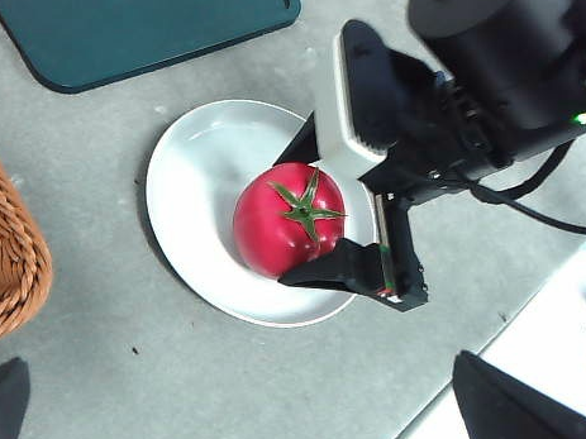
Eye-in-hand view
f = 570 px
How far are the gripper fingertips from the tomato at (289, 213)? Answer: 10.0 in
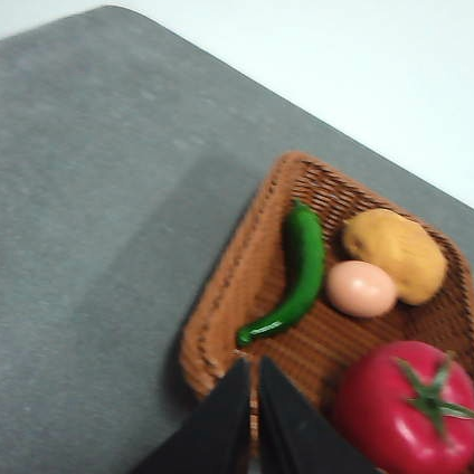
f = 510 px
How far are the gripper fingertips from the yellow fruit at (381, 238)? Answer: 12.2 in
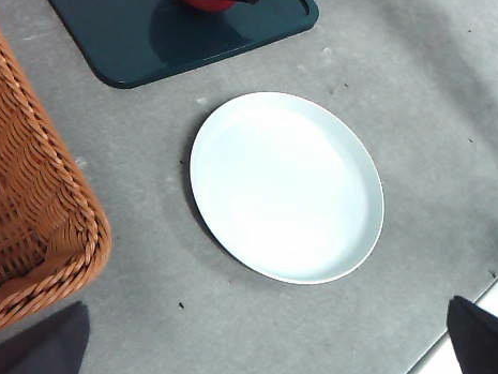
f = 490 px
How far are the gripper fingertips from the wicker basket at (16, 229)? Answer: 11.1 in
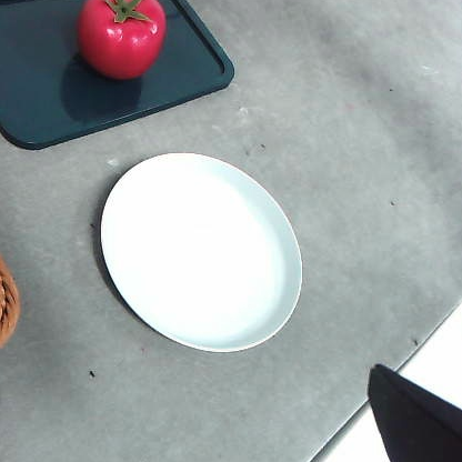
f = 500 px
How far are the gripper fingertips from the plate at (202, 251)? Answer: 12.9 in
